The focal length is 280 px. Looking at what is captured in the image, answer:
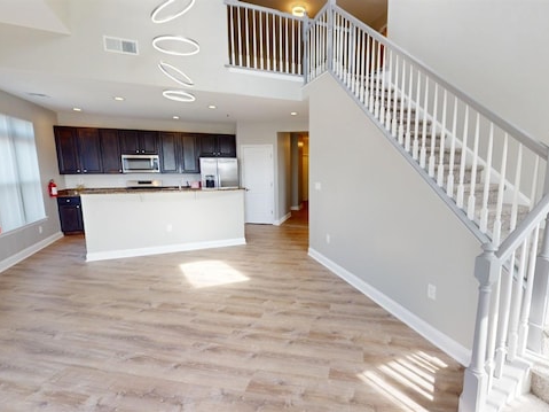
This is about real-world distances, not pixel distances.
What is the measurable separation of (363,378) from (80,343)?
2.26m

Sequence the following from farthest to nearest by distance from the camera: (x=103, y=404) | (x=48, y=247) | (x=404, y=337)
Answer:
1. (x=48, y=247)
2. (x=404, y=337)
3. (x=103, y=404)

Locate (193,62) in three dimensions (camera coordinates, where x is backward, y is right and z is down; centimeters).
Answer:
(-411, -109, -199)

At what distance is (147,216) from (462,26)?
502cm

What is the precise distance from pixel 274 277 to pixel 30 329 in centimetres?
232

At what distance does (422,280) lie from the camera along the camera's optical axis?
2270 millimetres

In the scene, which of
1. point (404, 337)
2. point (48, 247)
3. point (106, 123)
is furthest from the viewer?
point (106, 123)

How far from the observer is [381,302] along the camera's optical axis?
110 inches

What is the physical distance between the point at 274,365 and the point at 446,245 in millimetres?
1561

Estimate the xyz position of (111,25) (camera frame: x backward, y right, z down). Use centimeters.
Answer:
(-380, -197, -223)

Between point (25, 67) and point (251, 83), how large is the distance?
2606mm

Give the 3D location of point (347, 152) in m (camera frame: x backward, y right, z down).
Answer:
(-3.27, 0.89, -0.64)

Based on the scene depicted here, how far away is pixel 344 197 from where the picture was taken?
342 cm

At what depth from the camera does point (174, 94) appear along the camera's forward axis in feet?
14.3

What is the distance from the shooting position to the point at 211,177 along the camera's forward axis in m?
6.95

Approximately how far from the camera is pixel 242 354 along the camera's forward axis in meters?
2.24

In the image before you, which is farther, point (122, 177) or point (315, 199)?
point (122, 177)

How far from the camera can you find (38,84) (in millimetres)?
4237

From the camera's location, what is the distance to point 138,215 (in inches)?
188

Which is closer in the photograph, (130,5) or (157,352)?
(157,352)

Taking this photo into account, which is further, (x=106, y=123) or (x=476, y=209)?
(x=106, y=123)

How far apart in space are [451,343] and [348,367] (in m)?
0.81

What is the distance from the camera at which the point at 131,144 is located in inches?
265
